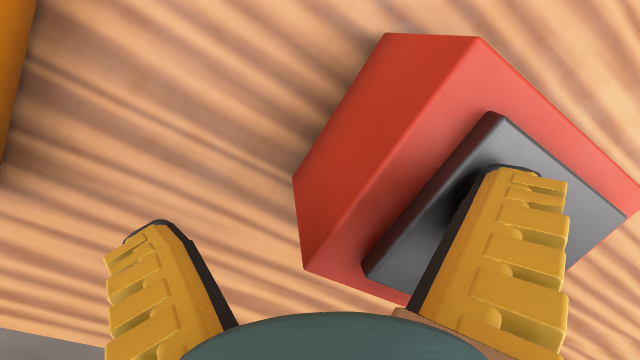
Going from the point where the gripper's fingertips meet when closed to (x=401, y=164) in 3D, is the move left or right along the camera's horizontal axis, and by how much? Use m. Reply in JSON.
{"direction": "right", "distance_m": 0.028}

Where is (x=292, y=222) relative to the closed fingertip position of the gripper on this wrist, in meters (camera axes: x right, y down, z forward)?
(-0.024, 0.015, 0.107)

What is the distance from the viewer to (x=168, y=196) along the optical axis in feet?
0.65

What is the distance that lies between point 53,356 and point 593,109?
1.95m

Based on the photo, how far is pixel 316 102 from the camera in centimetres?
18.4

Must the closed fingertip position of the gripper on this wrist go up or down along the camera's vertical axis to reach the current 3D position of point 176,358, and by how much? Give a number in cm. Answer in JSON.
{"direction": "down", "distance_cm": 1.9}

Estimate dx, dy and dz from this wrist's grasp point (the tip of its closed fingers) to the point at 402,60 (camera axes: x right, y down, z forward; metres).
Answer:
(0.035, -0.072, 0.015)

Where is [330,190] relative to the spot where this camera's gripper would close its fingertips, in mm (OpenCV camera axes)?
(3, -12, 21)

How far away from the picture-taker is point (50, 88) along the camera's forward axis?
16.0 cm

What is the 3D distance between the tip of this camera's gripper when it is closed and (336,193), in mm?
19

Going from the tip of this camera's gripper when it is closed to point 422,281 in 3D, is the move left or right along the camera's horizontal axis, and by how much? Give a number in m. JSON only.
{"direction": "right", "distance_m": 0.022}

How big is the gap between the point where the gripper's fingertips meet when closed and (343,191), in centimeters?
1.7

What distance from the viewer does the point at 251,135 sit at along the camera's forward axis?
0.617 ft

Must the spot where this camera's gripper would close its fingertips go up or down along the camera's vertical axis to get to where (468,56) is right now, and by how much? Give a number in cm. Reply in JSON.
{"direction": "up", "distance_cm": 5.8}

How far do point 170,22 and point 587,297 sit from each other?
47.1 centimetres

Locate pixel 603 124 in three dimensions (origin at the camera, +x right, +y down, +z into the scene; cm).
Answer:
(21.7, -4.3, 22.3)

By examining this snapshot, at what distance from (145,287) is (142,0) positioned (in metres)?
0.14

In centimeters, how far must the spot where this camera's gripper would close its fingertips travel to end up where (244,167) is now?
10.0

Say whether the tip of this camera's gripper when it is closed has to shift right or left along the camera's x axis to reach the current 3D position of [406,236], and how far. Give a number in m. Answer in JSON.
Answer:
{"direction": "right", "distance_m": 0.031}

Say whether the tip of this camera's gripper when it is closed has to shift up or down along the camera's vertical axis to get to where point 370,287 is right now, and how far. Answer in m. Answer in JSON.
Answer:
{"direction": "down", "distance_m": 0.034}
